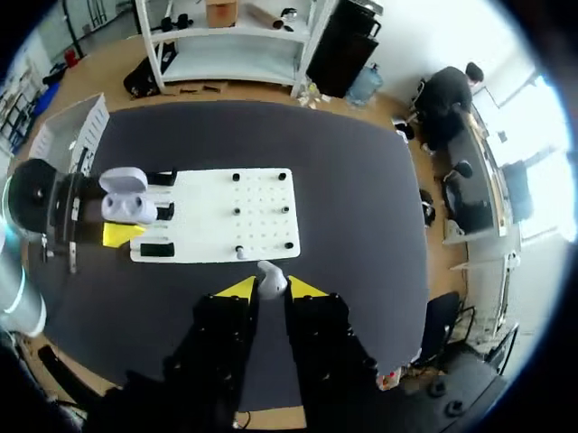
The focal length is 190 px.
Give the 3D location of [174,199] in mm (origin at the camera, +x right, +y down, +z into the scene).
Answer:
(-175, -18, 292)

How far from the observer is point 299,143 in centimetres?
37.2

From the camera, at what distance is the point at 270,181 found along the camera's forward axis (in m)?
0.334

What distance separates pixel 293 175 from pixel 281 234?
11.5 cm

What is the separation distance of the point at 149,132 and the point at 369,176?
1.625 ft

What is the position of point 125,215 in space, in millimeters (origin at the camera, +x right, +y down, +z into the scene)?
(-122, 4, 117)

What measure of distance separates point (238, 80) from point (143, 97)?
2.856 feet

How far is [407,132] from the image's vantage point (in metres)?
1.570

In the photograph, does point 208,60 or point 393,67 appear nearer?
point 208,60

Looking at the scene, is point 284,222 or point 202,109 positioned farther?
point 202,109

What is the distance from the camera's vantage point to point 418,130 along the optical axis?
64.55 inches

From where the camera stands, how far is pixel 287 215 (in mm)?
325

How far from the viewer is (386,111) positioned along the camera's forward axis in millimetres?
1612

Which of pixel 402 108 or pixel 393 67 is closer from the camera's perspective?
pixel 393 67

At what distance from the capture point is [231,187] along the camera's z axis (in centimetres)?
31.8

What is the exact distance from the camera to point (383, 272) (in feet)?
1.120

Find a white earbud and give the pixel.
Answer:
[271, 277]

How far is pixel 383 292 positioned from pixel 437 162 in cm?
223.1
